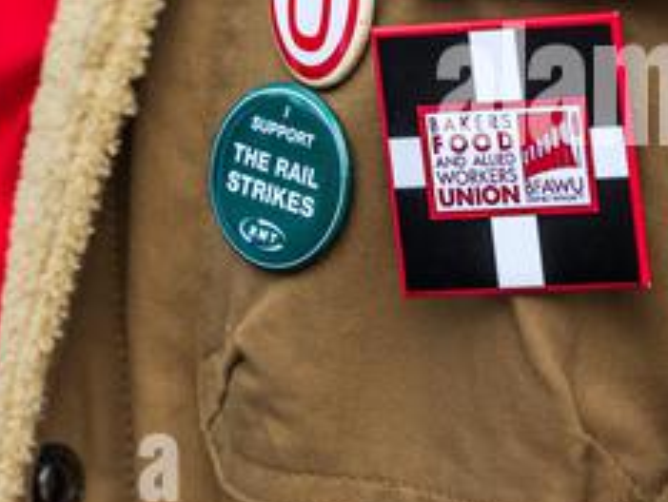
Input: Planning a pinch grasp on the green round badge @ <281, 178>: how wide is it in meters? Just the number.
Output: 0.037
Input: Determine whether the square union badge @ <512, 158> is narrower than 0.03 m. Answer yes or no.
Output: no
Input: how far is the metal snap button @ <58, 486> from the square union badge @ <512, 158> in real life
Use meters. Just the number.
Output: 0.142
